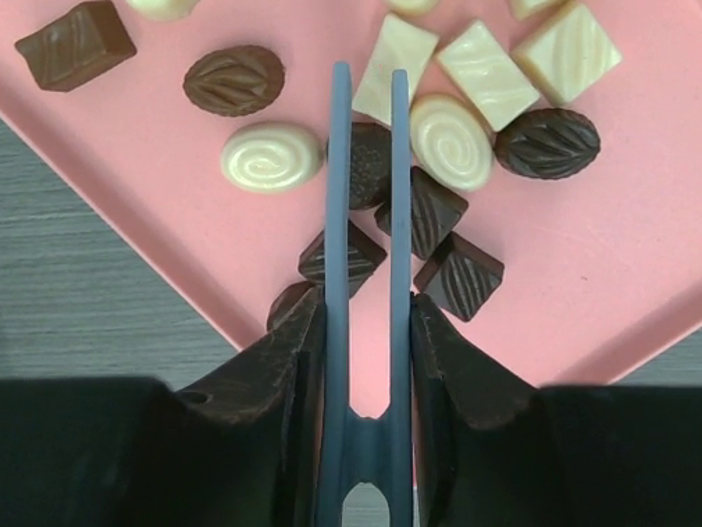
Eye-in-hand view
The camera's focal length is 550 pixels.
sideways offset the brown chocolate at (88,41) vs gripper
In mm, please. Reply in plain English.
Close to 99 millimeters left.
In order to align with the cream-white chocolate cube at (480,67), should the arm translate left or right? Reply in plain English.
From what I can see, right.
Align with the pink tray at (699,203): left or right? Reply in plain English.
It's right for the pink tray.
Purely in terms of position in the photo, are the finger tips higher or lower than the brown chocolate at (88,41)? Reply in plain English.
In the photo, the finger tips appear lower than the brown chocolate at (88,41).
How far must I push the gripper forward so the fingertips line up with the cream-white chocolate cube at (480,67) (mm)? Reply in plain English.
Still 77 millimeters.
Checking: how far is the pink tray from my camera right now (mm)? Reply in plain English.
The pink tray sits about 199 millimeters away.
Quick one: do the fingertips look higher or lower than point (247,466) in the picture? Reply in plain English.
The fingertips are higher in the picture.
